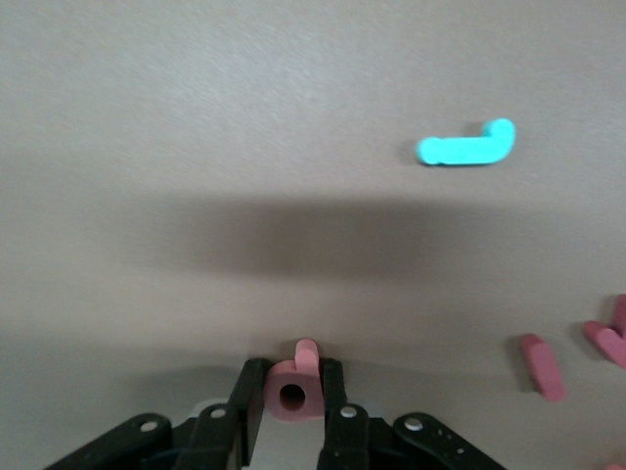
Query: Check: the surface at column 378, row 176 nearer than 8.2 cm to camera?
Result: no
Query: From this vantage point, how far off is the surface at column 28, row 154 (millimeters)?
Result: Around 138 mm.
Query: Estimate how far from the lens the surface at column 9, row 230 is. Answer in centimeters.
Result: 14.4 cm from the camera.
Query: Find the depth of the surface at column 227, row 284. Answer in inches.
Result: That's 5.9 in.
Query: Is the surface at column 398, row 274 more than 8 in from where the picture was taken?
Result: no
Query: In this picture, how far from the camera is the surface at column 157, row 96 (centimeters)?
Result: Somewhere near 13.4 cm.
